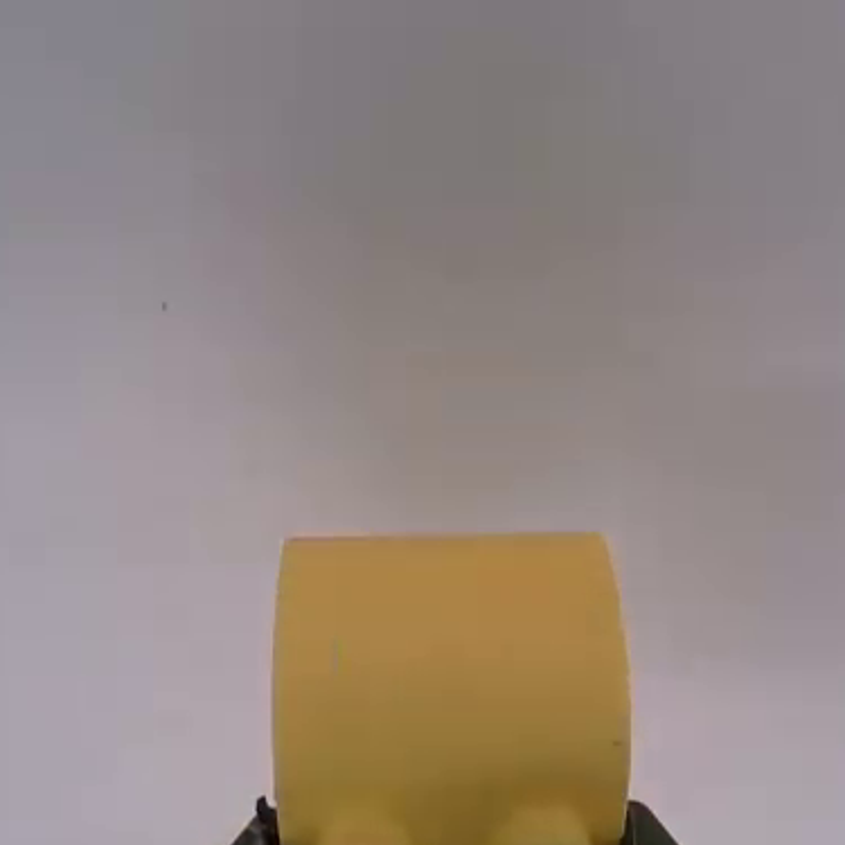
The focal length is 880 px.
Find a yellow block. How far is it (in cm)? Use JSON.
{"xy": [454, 695], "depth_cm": 8.1}
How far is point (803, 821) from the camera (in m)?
0.173
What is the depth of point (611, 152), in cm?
11.8
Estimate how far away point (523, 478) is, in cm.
14.0
